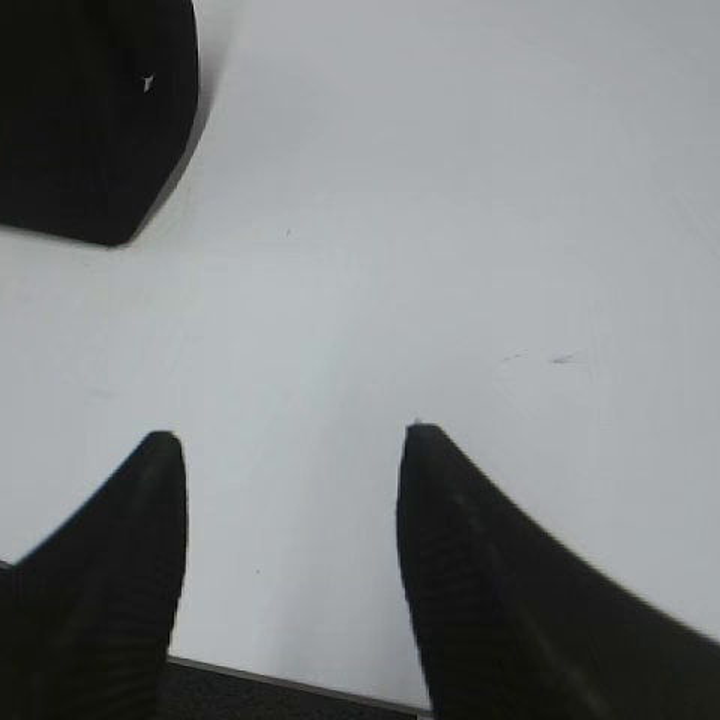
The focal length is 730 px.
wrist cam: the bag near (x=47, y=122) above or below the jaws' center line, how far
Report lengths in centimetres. up 1.6
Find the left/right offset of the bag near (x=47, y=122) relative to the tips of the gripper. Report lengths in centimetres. left 11.9
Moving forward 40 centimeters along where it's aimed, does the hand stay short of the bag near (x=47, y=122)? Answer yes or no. no
